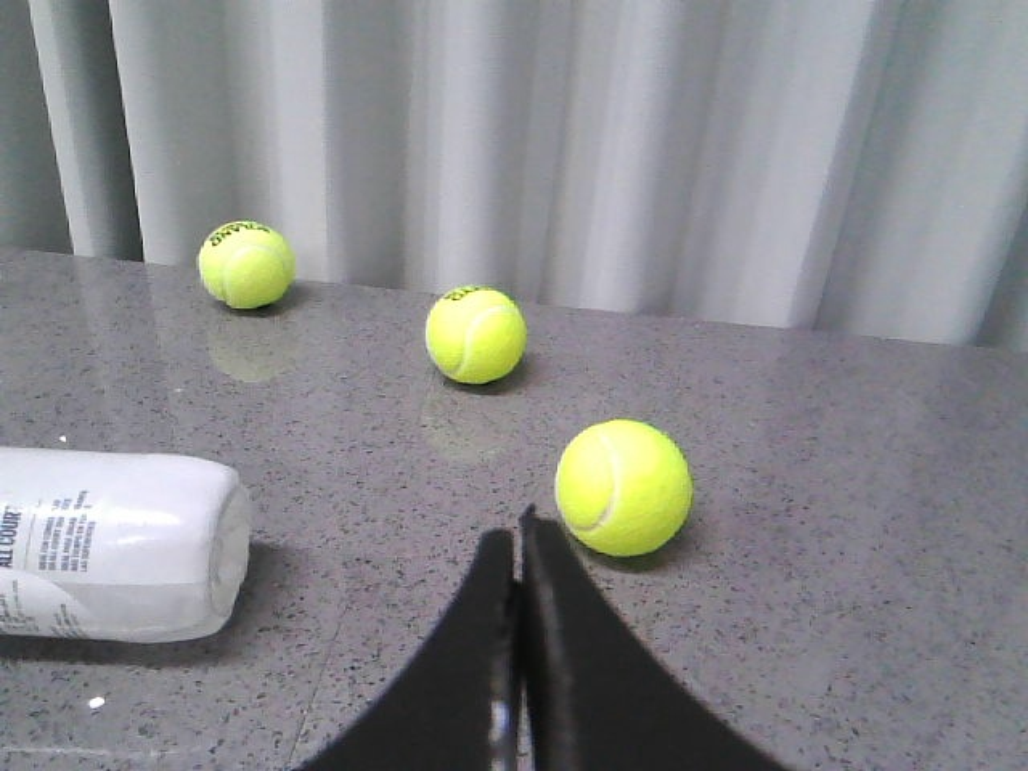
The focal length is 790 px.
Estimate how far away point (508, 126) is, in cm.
62.5
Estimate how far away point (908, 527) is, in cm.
44.3
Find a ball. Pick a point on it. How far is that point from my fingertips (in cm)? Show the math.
Where the fingertips would meet: at (529, 584), depth ~ 11.7 cm
Ball: at (622, 482), depth ~ 36.8 cm
Ahead = object depth - fingertip depth = 36.8 - 11.7 = 25.1 cm
Right of the fingertips ~ 5.0 cm
Down from the fingertips ~ 2.2 cm
Distance = sqrt(ahead**2 + right**2 + down**2) = sqrt(25.1**2 + 5.0**2 + 2.2**2) = 25.7 cm
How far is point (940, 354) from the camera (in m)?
0.659
